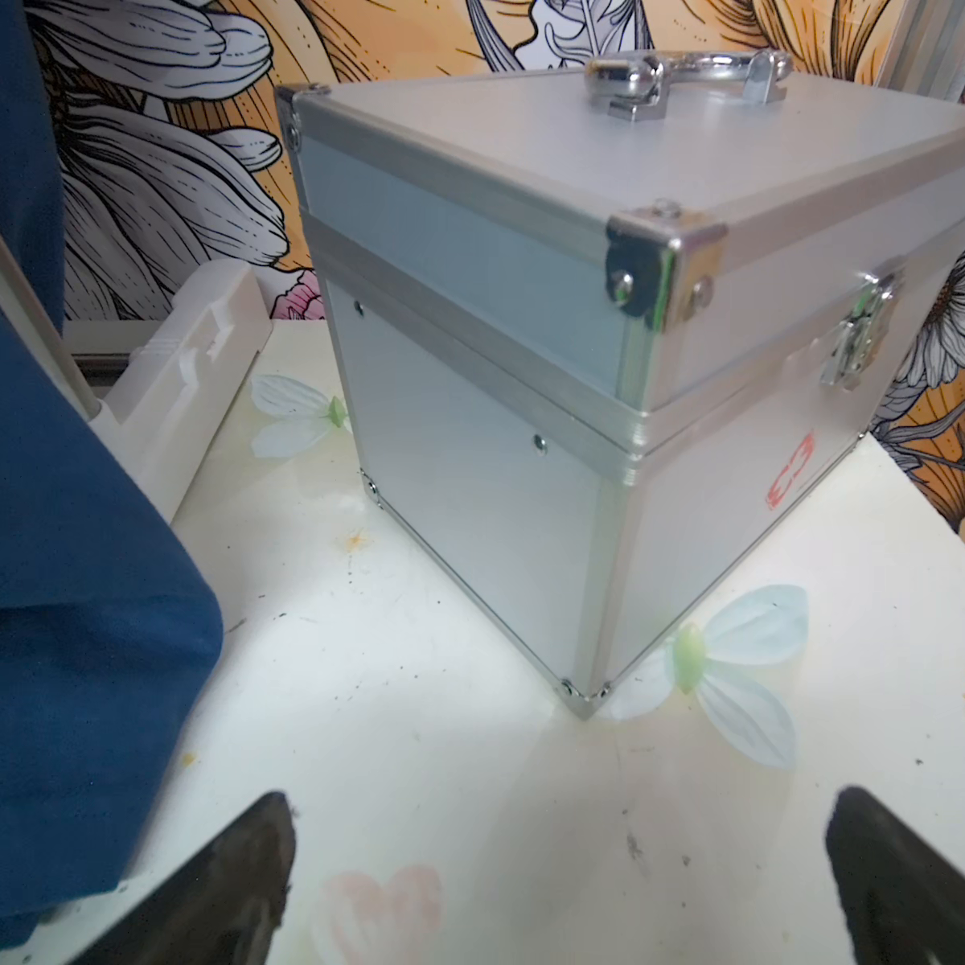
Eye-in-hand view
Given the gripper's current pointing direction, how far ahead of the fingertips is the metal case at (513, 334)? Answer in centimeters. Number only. 7.4
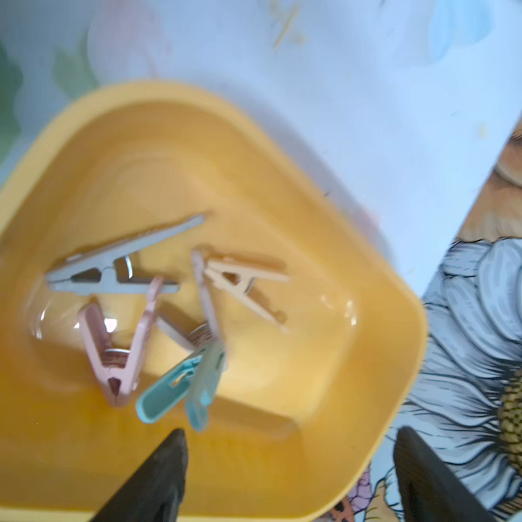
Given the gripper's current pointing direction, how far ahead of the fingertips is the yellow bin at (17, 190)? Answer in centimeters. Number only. 2.2
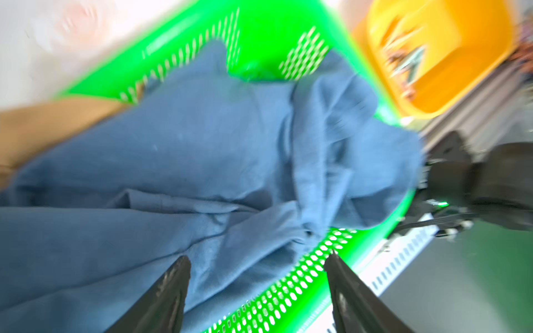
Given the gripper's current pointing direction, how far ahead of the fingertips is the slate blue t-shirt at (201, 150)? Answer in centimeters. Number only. 6.6
